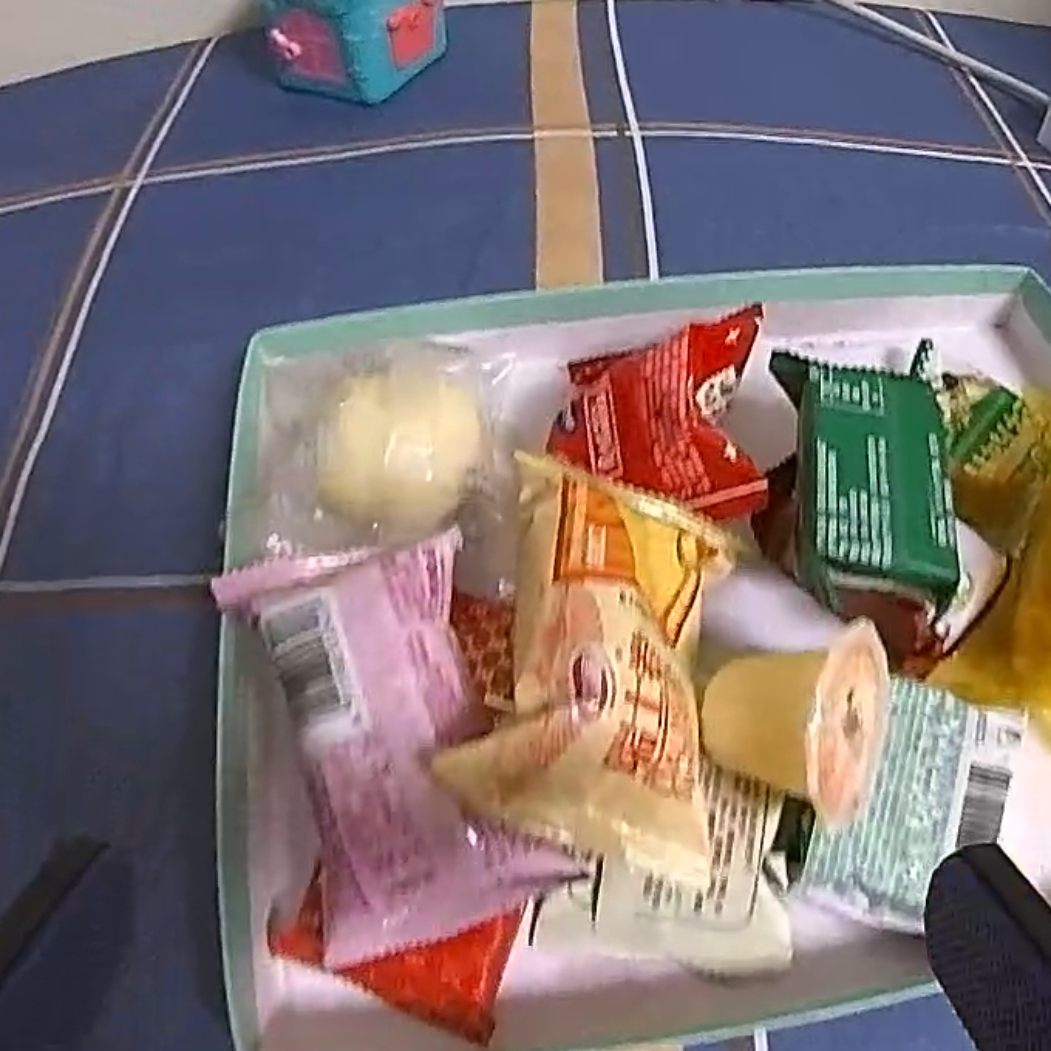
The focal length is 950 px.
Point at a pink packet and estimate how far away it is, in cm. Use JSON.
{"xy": [356, 632], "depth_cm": 22.2}
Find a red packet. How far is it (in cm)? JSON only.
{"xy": [640, 416], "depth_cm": 26.2}
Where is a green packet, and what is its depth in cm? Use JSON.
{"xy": [872, 430], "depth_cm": 24.6}
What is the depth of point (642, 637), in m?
0.21
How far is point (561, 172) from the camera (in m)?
0.39
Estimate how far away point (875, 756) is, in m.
0.22
